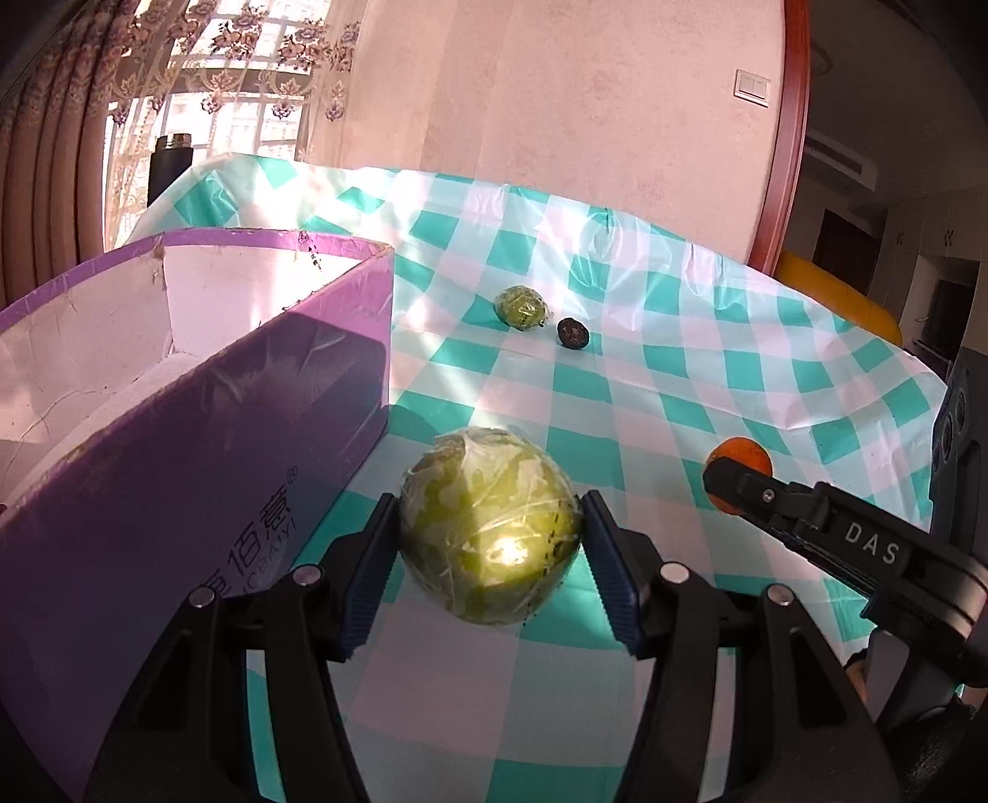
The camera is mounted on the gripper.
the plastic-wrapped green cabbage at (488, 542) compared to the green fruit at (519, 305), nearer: plastic-wrapped green cabbage
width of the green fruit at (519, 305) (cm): 5.7
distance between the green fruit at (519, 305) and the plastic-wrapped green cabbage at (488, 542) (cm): 38.0
